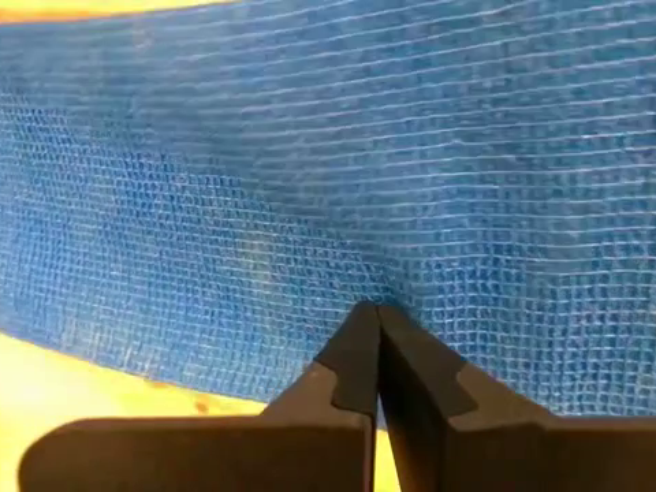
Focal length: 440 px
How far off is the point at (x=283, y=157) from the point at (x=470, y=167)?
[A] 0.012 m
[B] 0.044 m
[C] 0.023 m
B

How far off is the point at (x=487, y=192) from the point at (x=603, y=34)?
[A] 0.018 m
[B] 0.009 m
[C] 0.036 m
C

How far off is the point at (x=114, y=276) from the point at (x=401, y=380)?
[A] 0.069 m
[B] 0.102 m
B

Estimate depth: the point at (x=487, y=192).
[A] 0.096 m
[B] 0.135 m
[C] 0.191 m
A

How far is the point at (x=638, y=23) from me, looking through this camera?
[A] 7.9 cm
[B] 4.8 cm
A

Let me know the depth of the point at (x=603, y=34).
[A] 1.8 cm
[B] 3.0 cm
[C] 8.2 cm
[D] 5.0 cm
C

